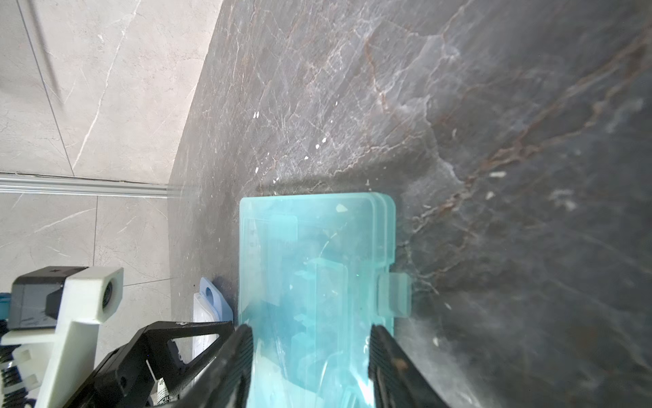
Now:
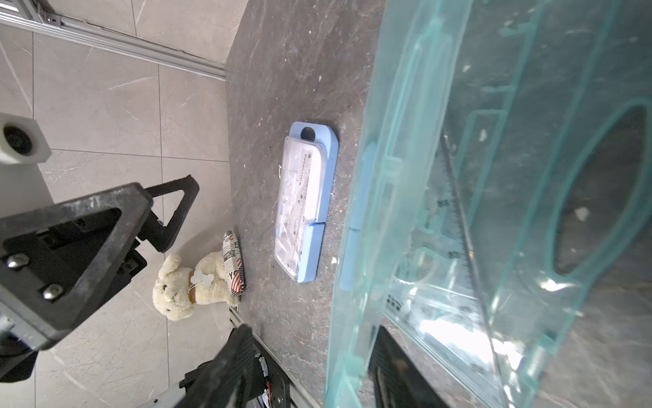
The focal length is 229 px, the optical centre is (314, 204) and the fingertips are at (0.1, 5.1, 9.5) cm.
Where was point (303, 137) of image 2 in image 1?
[207, 294]
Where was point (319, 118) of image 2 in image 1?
[220, 276]
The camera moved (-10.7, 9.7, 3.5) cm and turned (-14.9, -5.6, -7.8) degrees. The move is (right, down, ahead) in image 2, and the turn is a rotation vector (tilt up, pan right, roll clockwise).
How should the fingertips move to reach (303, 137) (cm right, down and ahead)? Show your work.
Match in image 1: (207, 294)
Lens distortion: small, but non-square pixels can throw off triangulation
Depth by eye ≈ 31.3 cm
Right of the camera ≈ -1.4 cm
Down from the camera ≈ -8.6 cm
Offset = (right, down, depth) - fingertips = (-1.4, -8.6, 31.3) - (0.1, 5.1, 9.5) = (-1.5, -13.7, 21.8) cm
Is that point where the fingertips would close? no
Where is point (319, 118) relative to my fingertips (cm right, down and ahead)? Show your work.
Match in image 1: (220, 276)
Lens distortion: small, but non-square pixels can throw off triangulation
Depth by eye ≈ 29.8 cm
Right of the camera ≈ 0.6 cm
Down from the camera ≈ -10.4 cm
Offset = (right, down, depth) - fingertips = (0.6, -10.4, 29.8) - (0.1, 5.1, 9.5) = (0.5, -15.5, 20.3) cm
Is that point where the fingertips would close? no
